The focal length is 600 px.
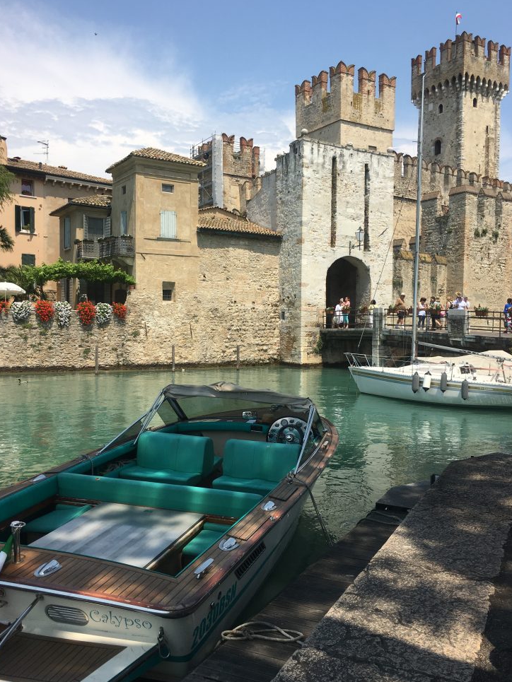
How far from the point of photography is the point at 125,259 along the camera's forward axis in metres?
28.7

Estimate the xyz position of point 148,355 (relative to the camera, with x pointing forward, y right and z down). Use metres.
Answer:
(29.09, -5.17, 0.72)

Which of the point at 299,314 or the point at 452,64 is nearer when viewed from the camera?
the point at 299,314

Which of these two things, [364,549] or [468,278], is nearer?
[364,549]

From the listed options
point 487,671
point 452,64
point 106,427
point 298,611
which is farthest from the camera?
point 452,64

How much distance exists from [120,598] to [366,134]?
37.4 metres

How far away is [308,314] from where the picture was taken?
31447 millimetres

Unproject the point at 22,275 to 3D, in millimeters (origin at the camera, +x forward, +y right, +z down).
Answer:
(30227, -11710, -3258)

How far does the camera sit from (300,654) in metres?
3.11

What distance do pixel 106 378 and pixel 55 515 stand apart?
19961 millimetres

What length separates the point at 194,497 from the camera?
5.70 m

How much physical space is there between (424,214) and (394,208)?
7.04 ft

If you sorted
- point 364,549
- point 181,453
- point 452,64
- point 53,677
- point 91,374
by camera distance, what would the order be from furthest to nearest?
1. point 452,64
2. point 91,374
3. point 181,453
4. point 364,549
5. point 53,677

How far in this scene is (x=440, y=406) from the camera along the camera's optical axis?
62.8 feet

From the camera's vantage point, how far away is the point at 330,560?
18.7 feet

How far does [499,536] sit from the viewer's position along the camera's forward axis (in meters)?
4.51

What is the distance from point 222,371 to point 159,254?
6374 mm

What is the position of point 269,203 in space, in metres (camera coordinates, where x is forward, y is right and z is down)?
(33.61, 0.72, -7.66)

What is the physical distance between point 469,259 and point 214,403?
32447 mm

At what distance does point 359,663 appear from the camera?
9.80 feet

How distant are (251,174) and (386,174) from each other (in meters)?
10.6

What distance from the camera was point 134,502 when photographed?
19.1 ft

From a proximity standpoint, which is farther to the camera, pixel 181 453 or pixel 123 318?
pixel 123 318
